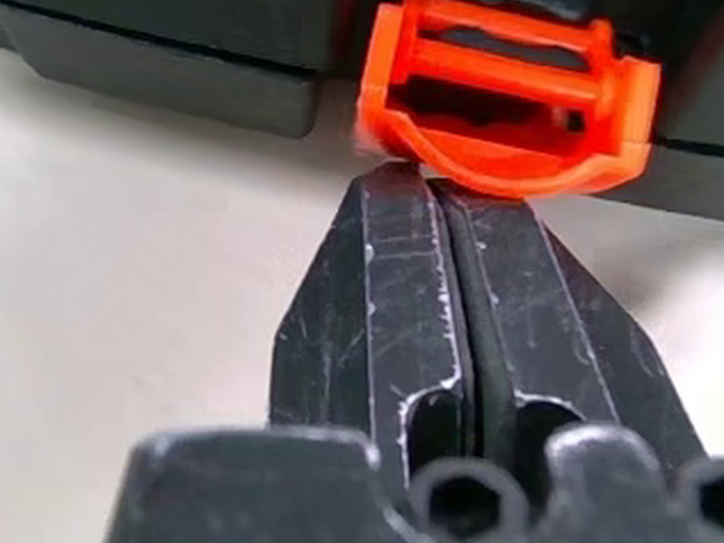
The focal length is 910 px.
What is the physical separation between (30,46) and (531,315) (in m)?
0.08

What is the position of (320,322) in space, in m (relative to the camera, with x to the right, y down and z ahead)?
(-0.003, 0.004, 0.070)

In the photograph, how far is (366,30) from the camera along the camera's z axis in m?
0.10

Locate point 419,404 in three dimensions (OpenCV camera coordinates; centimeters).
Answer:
(0.4, 0.9, 6.1)

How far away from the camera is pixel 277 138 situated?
12.7cm

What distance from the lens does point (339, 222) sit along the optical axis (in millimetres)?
82

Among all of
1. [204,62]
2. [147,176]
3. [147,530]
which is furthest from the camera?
[147,176]

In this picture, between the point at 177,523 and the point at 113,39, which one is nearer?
the point at 177,523

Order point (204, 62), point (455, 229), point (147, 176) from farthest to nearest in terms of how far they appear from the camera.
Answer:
point (147, 176)
point (204, 62)
point (455, 229)

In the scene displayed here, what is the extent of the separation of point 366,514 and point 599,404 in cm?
2.1

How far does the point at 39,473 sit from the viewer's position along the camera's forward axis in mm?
114

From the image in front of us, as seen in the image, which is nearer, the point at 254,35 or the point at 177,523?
the point at 177,523

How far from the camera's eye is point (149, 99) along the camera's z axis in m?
0.12

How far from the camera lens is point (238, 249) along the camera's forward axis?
4.83 inches

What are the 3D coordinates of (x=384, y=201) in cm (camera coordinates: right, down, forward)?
(0.2, -0.7, 8.3)

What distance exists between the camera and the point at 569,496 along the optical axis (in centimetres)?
4.9

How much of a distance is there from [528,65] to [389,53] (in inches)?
0.58

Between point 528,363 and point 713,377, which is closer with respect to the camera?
point 528,363

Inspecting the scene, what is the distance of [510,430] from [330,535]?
20mm

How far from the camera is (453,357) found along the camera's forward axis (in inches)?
2.52

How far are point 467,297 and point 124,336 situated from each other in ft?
0.20

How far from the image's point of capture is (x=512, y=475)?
2.46 inches

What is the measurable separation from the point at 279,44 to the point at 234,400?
47 millimetres
